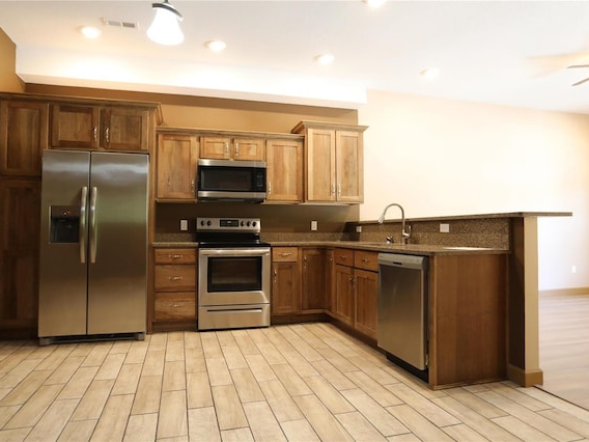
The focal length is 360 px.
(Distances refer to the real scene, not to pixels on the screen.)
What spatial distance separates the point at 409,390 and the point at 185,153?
3.13 m

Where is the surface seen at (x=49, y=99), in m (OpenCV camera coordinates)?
(-2.34, -1.16, 3.32)

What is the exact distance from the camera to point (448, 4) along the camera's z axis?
120 inches

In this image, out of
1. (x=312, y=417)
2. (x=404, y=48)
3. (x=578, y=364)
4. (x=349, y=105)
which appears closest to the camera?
(x=312, y=417)

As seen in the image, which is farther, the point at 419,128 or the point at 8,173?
the point at 419,128

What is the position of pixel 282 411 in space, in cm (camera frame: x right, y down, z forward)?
(-7, 108, 201)

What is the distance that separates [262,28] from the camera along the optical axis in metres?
3.39

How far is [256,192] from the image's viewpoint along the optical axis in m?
4.07

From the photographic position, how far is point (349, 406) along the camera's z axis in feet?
6.82

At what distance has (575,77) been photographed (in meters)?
4.63

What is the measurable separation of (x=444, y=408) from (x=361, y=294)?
1.29 meters

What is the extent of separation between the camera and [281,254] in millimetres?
3984

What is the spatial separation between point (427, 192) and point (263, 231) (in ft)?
8.17

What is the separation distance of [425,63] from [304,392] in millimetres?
3810

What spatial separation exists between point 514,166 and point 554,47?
2.23 m

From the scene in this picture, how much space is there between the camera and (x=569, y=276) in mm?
5933

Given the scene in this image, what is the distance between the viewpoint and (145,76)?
3956 millimetres

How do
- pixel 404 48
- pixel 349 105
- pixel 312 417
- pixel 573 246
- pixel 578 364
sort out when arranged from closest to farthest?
1. pixel 312 417
2. pixel 578 364
3. pixel 404 48
4. pixel 349 105
5. pixel 573 246

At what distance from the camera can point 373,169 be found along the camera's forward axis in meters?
4.98

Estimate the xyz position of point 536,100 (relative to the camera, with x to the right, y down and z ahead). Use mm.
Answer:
(3657, -1829, 5472)

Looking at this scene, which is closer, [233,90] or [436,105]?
[233,90]

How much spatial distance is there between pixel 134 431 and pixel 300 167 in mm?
3178

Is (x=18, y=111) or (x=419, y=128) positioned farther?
(x=419, y=128)
